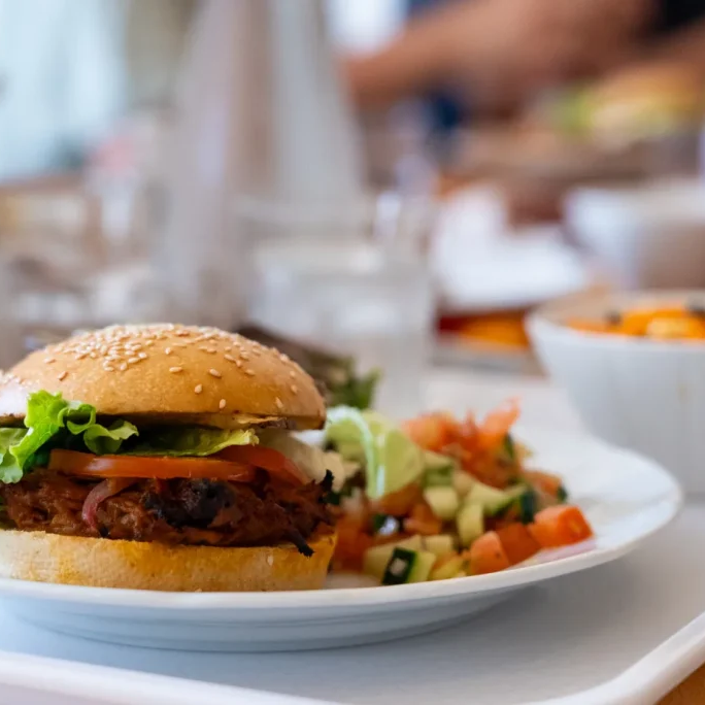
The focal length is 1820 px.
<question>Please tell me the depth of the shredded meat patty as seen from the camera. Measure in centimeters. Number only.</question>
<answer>53.5</answer>
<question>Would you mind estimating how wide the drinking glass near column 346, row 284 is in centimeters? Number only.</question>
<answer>8.9</answer>
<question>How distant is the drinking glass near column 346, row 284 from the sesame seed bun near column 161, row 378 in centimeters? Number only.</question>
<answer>29.9</answer>
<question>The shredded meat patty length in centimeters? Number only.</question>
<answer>9.7</answer>
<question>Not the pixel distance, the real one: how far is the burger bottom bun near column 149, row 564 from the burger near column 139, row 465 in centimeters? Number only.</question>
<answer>2.9</answer>
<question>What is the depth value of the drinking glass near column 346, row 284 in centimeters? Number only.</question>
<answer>84.6</answer>
